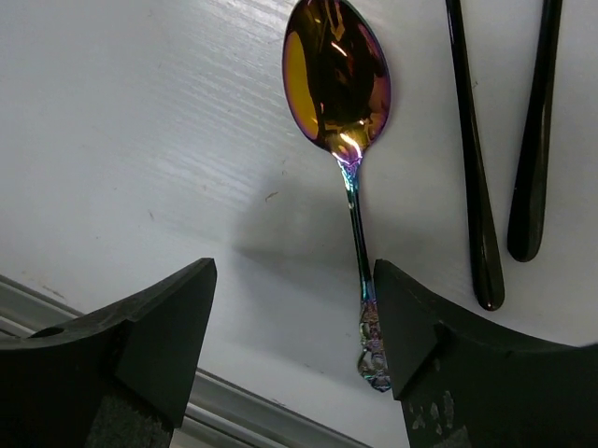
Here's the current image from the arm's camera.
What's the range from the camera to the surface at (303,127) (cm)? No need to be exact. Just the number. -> 13
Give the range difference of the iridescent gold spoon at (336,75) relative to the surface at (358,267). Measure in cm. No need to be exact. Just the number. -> -4
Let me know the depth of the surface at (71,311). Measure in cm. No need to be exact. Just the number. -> 20
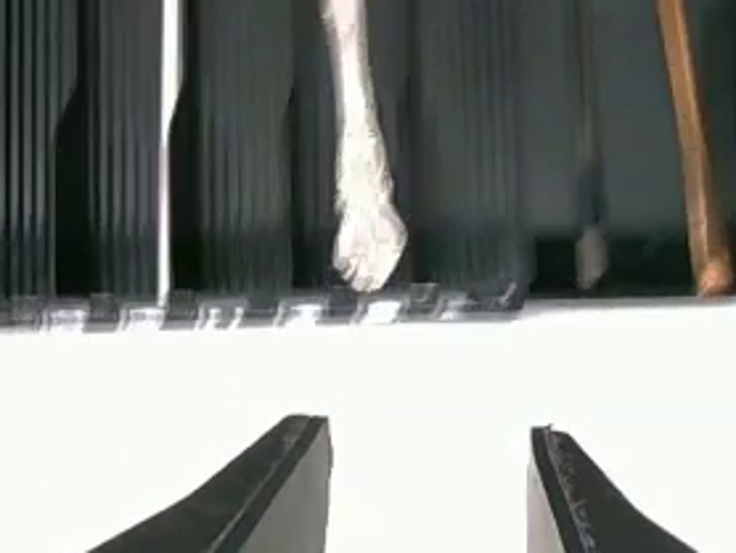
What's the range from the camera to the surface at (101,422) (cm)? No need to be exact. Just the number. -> 40
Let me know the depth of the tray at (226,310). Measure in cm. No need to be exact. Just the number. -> 36
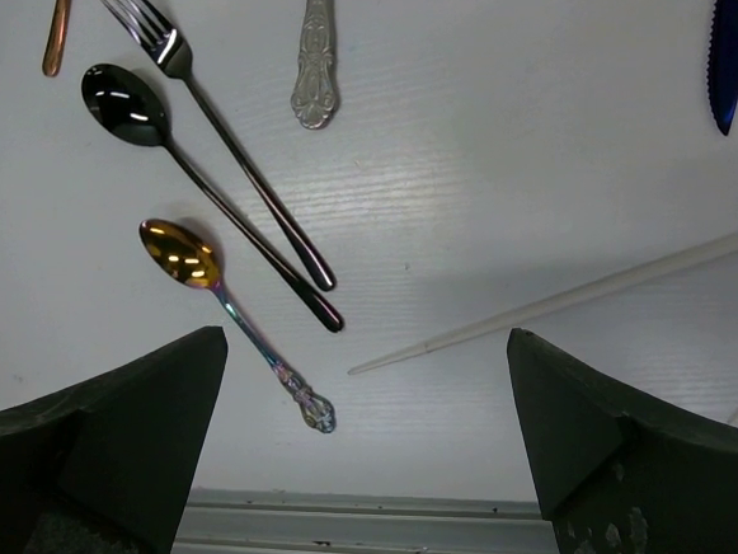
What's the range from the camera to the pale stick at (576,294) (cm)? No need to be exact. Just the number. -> 25
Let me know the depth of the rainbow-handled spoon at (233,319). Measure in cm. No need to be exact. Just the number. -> 31
